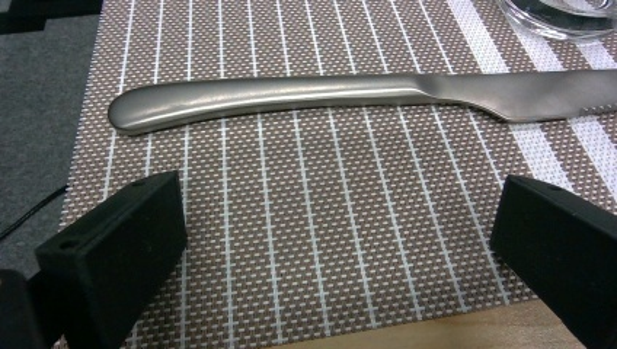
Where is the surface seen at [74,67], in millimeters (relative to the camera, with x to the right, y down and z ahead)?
(-653, -300, 874)

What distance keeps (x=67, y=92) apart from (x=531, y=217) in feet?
3.482

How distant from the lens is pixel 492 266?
0.092 m

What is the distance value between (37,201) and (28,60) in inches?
18.01

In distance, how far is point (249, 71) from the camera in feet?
0.402

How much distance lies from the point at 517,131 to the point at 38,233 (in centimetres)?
88.6

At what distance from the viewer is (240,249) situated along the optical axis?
0.094 meters

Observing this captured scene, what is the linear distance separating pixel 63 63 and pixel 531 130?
1128 mm

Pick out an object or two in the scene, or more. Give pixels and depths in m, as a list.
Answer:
- knife (291, 93): 0.112 m

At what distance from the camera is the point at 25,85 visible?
848mm

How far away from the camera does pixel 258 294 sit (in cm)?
8.8

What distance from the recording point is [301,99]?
112 millimetres

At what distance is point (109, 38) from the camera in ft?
0.425

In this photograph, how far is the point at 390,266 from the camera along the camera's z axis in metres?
0.092

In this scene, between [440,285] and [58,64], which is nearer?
[440,285]

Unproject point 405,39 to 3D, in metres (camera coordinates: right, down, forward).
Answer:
(0.040, -0.056, 0.131)

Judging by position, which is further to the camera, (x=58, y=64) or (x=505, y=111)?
(x=58, y=64)

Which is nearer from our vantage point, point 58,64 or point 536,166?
point 536,166
